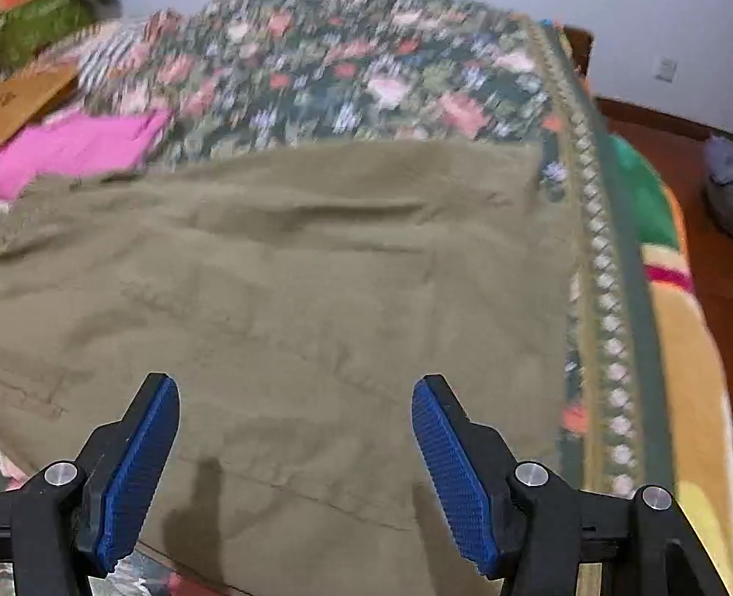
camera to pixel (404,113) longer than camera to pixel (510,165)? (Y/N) Y
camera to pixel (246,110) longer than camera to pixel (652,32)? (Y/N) N
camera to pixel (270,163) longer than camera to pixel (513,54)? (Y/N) N
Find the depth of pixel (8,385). approx. 148 mm
